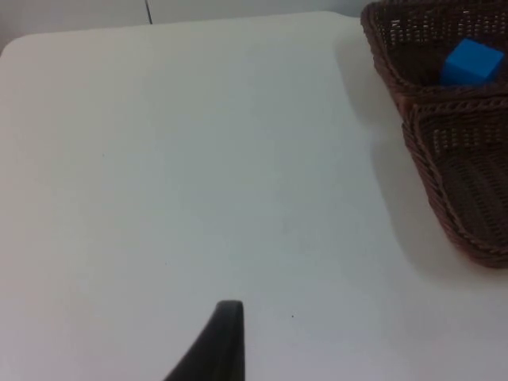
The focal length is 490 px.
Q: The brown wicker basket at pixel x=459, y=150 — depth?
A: About 52.6 centimeters from the camera.
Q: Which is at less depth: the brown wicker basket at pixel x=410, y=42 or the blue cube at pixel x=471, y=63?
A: The blue cube.
